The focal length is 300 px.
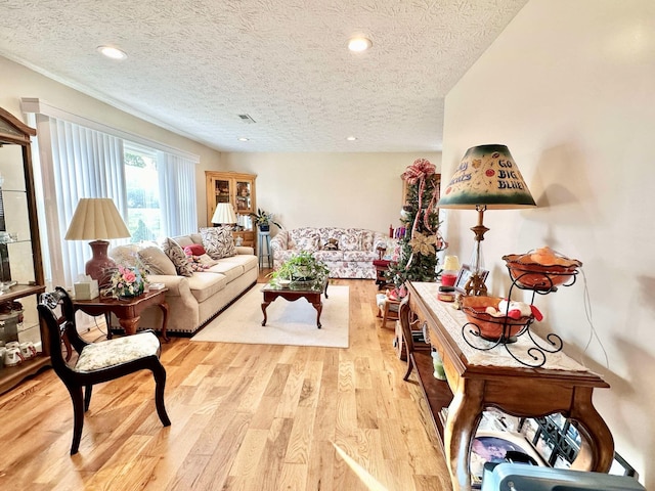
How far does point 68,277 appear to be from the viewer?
3023 mm

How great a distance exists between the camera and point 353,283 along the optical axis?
5.35m

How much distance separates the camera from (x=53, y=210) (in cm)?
284

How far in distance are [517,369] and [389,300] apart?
7.82 feet

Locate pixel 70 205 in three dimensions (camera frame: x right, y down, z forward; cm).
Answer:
(-253, -40, 299)

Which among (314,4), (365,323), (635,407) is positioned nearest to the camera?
(635,407)

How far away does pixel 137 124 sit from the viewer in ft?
13.0

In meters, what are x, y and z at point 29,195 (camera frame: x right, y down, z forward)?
(-2.25, -0.37, 2.29)

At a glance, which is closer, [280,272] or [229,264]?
[280,272]

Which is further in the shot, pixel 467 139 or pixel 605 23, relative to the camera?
pixel 467 139

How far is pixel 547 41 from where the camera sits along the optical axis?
143 cm

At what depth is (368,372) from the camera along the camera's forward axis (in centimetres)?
243

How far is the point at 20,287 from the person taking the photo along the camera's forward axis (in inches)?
89.4

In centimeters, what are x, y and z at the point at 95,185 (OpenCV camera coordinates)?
(-251, -65, 330)

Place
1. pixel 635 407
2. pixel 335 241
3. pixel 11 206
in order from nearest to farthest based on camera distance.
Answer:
pixel 635 407 → pixel 11 206 → pixel 335 241

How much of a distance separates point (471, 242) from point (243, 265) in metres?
3.18

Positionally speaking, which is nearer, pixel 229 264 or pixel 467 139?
pixel 467 139

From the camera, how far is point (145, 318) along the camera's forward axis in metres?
3.08

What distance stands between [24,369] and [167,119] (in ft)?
10.3

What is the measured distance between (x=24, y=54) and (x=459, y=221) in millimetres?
3665

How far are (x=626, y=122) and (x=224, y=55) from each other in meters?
2.37

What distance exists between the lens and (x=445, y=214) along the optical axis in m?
3.03

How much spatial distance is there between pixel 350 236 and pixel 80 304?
4544mm
